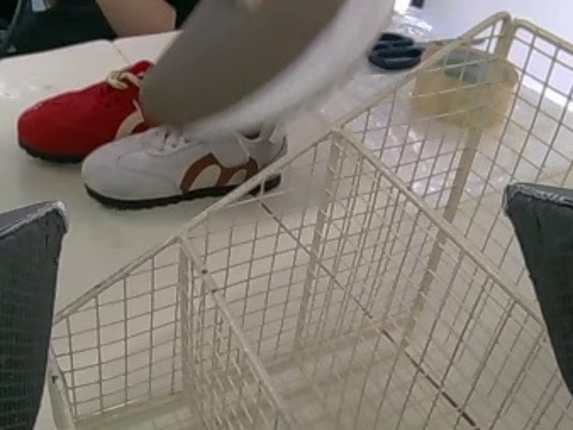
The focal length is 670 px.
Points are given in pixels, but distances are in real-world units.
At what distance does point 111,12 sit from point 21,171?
43.9 centimetres

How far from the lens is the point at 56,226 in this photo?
0.325 feet

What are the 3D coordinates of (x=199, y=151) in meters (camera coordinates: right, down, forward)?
(-0.068, -0.050, 0.504)

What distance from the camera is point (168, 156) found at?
1.643 feet

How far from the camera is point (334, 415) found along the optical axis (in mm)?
390

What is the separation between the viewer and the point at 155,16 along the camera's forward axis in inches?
34.82

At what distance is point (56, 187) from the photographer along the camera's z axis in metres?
0.521

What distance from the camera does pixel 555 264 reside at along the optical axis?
9.1cm

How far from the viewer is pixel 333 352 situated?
1.397 feet

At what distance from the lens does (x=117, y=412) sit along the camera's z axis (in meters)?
0.373

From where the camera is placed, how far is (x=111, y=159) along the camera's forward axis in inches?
19.81

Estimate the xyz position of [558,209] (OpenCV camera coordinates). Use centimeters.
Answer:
(3.6, -0.1, 8.9)

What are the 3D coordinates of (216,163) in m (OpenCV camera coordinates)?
(-0.055, -0.041, 0.509)
